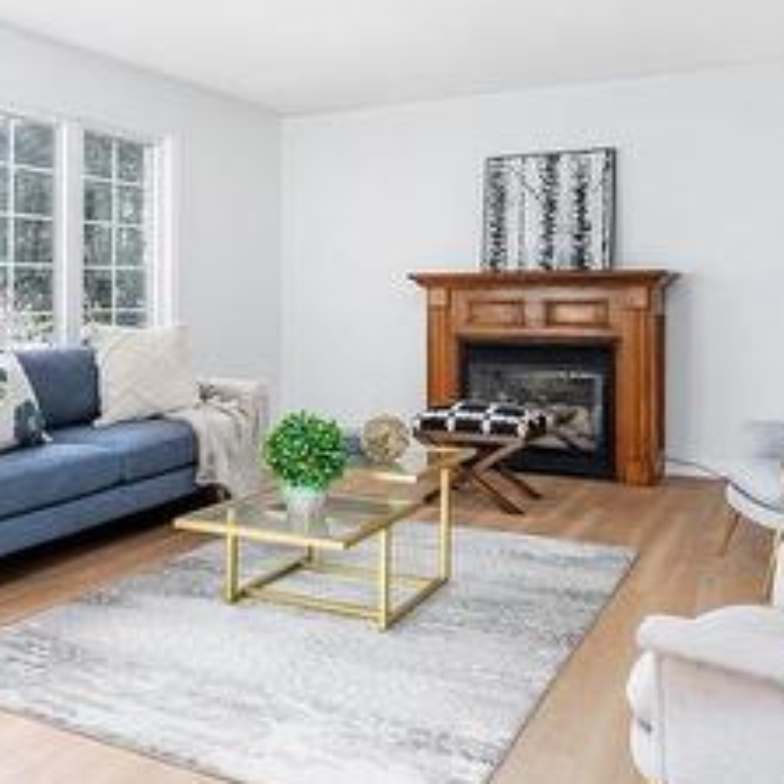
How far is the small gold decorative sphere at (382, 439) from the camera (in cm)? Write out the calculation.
Edge pixels: (358, 439), (413, 439)
Physical size ≈ 21.3 cm
Size in pixels = 413 − 358 = 55 px
Focal length ≈ 970 px
Depth = focal length × physical size ÷ size in pixels = 970 × 21.3 ÷ 55 = 375.7 cm
